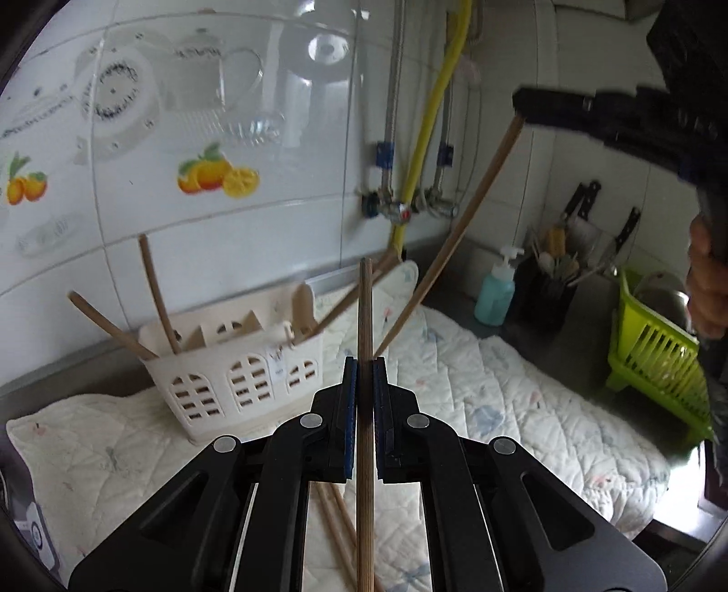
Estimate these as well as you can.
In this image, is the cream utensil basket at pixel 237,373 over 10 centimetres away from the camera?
Yes
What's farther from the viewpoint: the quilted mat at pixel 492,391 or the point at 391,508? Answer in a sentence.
The quilted mat at pixel 492,391 is the farther one.
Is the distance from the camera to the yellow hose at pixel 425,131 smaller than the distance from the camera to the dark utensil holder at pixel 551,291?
Yes
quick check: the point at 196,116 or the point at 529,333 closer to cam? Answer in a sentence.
The point at 196,116 is closest.
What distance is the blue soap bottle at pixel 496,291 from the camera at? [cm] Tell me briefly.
Approximately 49.7 centimetres.
